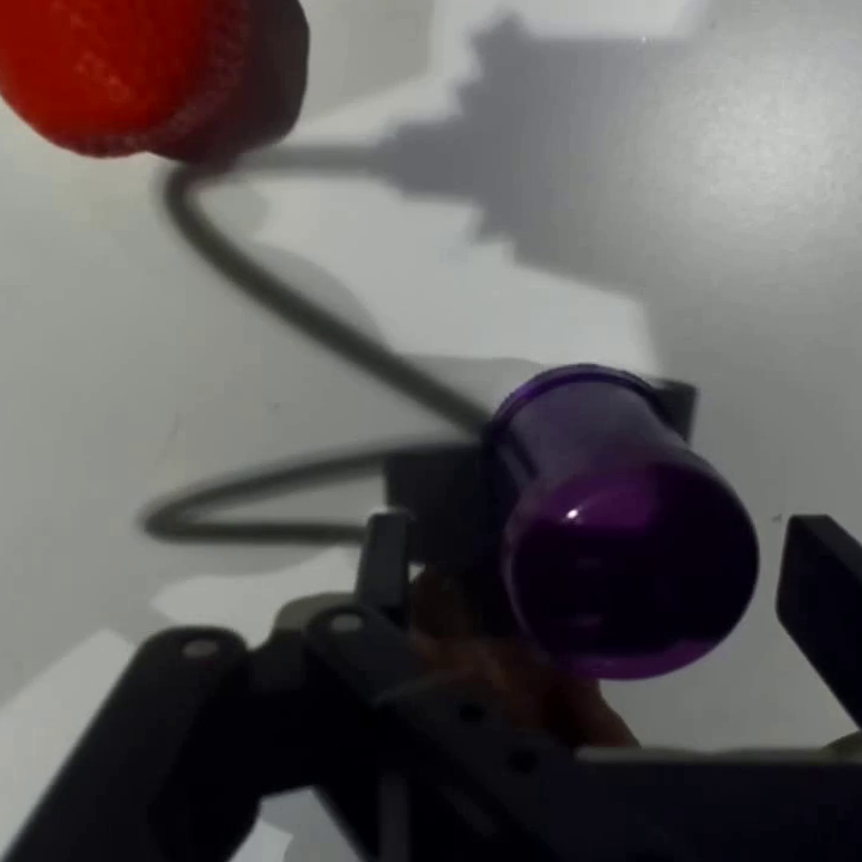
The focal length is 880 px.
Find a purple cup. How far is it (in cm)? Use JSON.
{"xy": [626, 562], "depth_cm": 15.5}
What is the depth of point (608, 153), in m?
0.184
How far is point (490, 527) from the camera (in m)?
0.216
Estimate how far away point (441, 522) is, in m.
0.216
